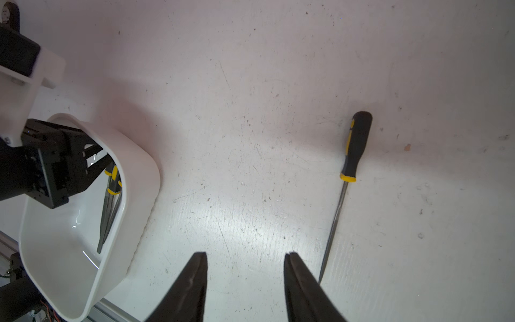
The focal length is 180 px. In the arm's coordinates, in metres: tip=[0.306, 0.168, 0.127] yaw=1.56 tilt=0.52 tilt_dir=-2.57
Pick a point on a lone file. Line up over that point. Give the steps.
Lone file: at (356, 145)
Spot straight below the gripper: (280, 204)
Error right in the picture ≈ 0.070 m
Error up in the picture ≈ 0.063 m
Picture right, in the arm's axes = (cos(yaw), sin(yaw)) = (cos(1.56), sin(1.56)) = (0.011, 1.000)
Picture up, in the arm's axes = (-sin(yaw), cos(yaw)) = (-1.000, 0.011)
Move = error right · picture right + error up · picture up = 0.070 · (0.011, 1.000) + 0.063 · (-1.000, 0.011) = (-0.062, 0.071) m
Target = tip + move = (0.306, 0.168) + (-0.062, 0.071) = (0.244, 0.239) m
Distance to move = √((-0.062)² + 0.071²) = 0.094 m
Already lined up (within 0.02 m)? 0.094 ≥ 0.02, so no
